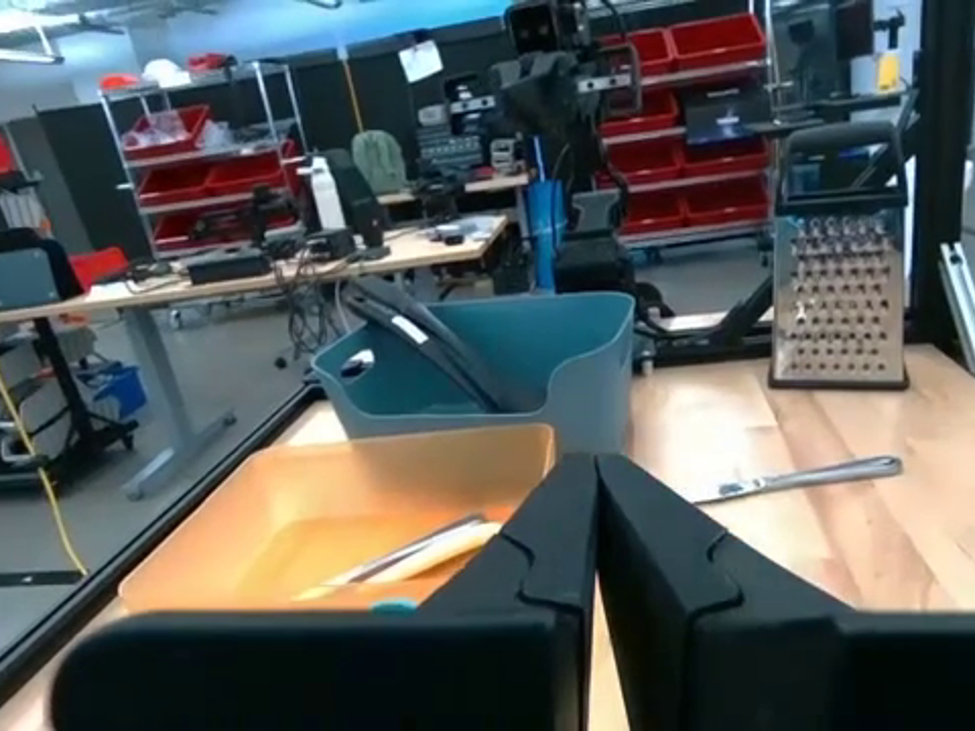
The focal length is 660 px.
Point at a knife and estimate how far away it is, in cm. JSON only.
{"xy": [870, 468], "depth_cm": 51.8}
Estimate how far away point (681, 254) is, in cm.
451.9
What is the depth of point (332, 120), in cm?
484.5
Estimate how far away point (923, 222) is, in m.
0.685
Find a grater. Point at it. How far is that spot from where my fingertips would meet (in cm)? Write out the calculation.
Where the fingertips would meet: pixel (596, 486), depth ≈ 11.0 cm
Grater: pixel (839, 240), depth ≈ 63.5 cm
Ahead = object depth - fingertip depth = 63.5 - 11.0 = 52.5 cm
Right of the fingertips ≈ 28.5 cm
Down from the fingertips ≈ -14.6 cm
Distance = √(ahead² + right² + down²) = √(52.5² + 28.5² + (-14.6)²) = 61.5 cm
